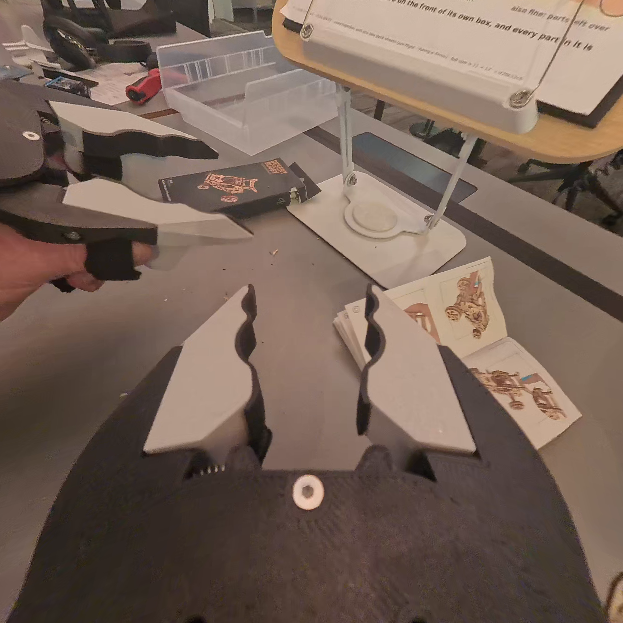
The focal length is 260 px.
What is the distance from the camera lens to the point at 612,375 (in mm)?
262

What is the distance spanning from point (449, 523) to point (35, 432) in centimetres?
28.6

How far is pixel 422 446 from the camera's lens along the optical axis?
0.201 ft

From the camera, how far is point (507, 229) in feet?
1.269

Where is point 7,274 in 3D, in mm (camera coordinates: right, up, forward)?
(-161, 20, 138)

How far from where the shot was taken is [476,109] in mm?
192

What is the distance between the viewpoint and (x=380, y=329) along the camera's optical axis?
0.099m

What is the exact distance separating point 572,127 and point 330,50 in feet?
0.652

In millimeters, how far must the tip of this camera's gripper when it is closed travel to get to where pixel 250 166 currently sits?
321

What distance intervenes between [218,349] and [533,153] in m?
0.252

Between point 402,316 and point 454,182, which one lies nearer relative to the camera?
point 402,316

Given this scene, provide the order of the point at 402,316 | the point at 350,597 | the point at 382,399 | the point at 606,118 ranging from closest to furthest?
the point at 350,597
the point at 382,399
the point at 402,316
the point at 606,118

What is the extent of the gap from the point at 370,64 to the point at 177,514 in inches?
11.97

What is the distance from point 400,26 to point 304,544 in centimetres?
33.1

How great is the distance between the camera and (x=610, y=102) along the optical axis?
0.165 meters

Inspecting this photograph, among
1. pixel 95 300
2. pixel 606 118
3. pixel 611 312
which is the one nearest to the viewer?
pixel 606 118

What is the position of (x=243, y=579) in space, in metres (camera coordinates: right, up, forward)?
(-0.010, -0.040, 0.040)

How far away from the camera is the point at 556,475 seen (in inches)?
8.20

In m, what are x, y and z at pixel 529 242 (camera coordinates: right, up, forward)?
(0.312, 0.099, 0.374)

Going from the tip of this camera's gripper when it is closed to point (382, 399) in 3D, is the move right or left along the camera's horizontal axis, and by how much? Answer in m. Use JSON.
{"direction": "right", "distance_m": 0.019}

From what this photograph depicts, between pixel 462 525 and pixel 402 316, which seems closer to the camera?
pixel 462 525

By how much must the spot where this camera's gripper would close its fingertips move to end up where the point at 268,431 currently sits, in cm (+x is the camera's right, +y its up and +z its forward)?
(-3.5, -11.2, 5.8)

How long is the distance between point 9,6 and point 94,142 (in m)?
1.389

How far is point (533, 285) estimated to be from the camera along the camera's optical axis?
0.326m

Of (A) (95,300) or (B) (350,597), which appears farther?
(A) (95,300)

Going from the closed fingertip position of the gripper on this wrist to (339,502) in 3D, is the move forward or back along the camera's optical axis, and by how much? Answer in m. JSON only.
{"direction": "back", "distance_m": 0.104}

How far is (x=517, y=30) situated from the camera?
0.184m
